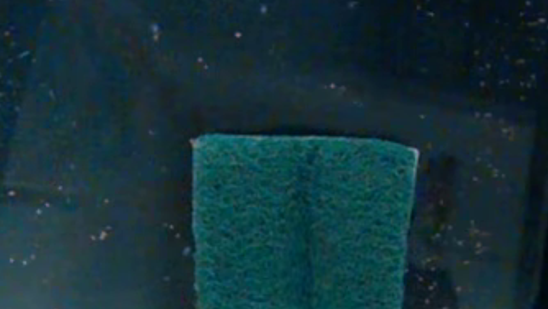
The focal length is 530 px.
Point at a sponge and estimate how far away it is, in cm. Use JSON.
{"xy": [302, 199], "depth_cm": 13.6}
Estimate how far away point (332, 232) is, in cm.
13.5
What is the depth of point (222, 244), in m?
0.134
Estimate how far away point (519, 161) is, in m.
0.155
